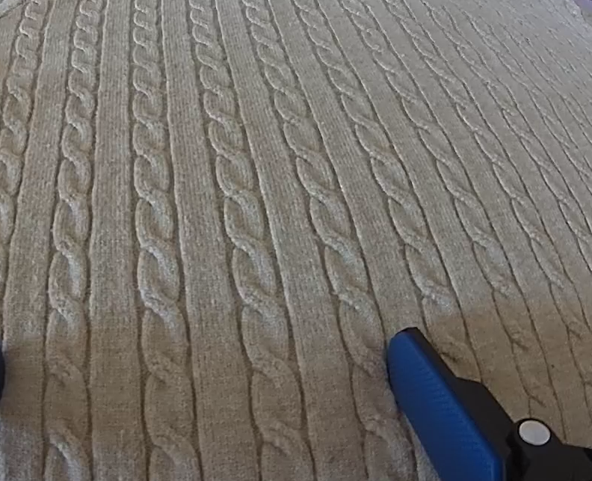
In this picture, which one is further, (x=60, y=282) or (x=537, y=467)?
(x=60, y=282)

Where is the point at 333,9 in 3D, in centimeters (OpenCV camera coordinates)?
(2.4, -12.1, 22.3)

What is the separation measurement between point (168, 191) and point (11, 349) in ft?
0.220

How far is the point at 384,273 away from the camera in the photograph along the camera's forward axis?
0.435ft

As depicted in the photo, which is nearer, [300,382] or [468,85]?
[300,382]

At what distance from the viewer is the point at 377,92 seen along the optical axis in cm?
18.3

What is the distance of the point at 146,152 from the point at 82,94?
4.4cm

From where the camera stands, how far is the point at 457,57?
0.215 meters

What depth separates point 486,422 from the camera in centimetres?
7.8

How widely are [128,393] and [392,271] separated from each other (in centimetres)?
8.0

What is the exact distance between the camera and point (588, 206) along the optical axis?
167mm

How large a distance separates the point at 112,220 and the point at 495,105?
17.3 centimetres

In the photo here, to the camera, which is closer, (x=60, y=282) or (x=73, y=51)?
(x=60, y=282)

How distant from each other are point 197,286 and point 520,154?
14.3cm

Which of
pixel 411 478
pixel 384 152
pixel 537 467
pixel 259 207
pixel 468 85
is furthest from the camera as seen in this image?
pixel 468 85

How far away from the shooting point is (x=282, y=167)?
0.150m

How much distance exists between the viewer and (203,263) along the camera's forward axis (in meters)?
0.125

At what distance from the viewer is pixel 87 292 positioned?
113mm

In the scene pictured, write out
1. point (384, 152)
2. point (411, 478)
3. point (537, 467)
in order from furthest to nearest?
point (384, 152)
point (411, 478)
point (537, 467)

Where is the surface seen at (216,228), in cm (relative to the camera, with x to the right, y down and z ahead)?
(-2.3, -0.3, 13.2)

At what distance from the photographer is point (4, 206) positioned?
0.121m

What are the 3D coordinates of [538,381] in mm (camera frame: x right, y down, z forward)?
(74, 42, 119)

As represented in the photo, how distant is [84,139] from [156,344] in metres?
0.080
